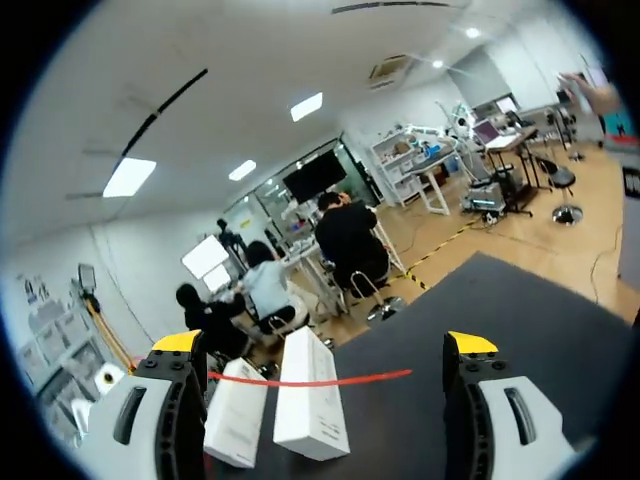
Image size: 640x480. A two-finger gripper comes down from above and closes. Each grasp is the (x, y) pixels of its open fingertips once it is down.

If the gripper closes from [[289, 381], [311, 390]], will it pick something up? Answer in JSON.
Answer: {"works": false, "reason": "slips"}

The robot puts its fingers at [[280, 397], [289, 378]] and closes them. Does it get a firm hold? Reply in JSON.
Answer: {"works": true}

